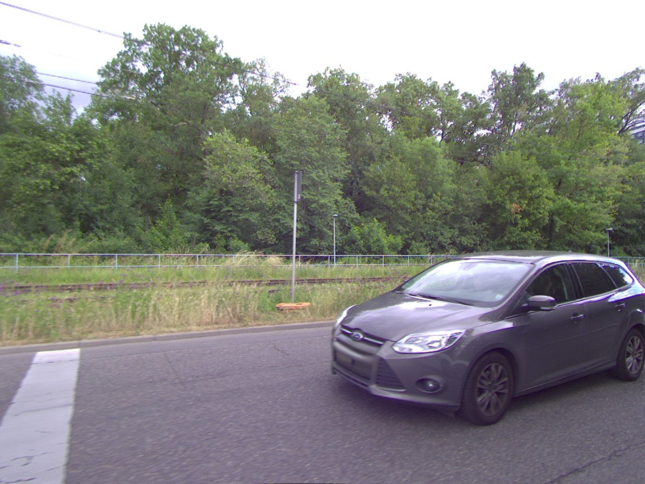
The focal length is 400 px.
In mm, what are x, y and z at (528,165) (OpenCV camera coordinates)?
(18736, -6688, 36861)

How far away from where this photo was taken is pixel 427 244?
117 feet

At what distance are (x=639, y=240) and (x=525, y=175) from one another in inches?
860

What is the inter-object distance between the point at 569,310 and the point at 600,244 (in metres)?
46.2

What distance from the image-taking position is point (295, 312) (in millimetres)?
8254

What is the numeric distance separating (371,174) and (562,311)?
1232 inches

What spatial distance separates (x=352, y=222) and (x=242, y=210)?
36.0 ft

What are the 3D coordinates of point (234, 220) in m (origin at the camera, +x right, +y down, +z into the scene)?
(-6.36, -1.51, 28.52)

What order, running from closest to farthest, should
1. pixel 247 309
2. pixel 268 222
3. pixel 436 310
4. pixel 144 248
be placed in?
pixel 436 310 < pixel 247 309 < pixel 144 248 < pixel 268 222

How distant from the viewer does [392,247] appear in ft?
107

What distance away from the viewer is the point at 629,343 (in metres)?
4.88

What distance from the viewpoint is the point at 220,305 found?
24.6ft

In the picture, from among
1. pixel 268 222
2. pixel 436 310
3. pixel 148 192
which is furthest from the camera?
pixel 148 192

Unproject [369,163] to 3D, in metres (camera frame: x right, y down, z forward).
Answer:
(4.03, -6.44, 34.41)

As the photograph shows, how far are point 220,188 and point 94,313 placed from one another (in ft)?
78.8

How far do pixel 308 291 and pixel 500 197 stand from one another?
1235 inches

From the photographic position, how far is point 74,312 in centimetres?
633

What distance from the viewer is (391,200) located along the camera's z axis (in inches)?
1466

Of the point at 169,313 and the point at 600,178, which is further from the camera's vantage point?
the point at 600,178

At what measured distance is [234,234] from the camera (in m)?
30.5

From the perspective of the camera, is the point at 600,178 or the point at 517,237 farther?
the point at 600,178

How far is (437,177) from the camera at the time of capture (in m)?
37.8

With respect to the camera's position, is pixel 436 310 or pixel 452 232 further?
pixel 452 232
